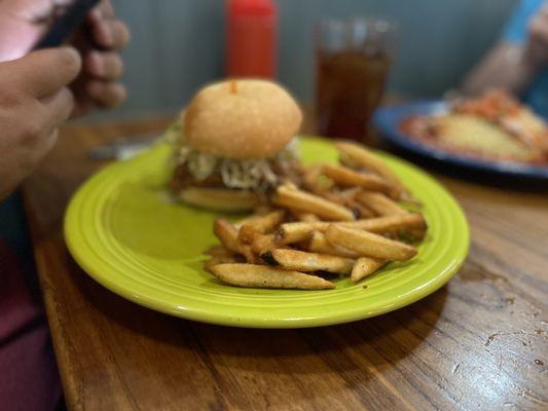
Input: how wide would u say the catfish sandwich is
Output: 0.097 metres
Input: Could a parallel gripper set to 0.1 metres close around the glass of iced tea at (x=351, y=74)?
Output: Yes
Input: Which sits closer to the camera, the french fry at (x=366, y=224) or the catfish sandwich, in this frame?
Output: The french fry
Input: Any idea how far the catfish sandwich at (x=235, y=145) is from the french fry at (x=366, y=224)?
Output: 0.135 metres
Input: Distance from the top bun at (x=242, y=119) to the pile of french fries at (x=321, y=228)?
Output: 0.132 metres
Input: ok so the glass of iced tea at (x=351, y=74) or the french fry at (x=366, y=224), which is the big one
Output: The glass of iced tea
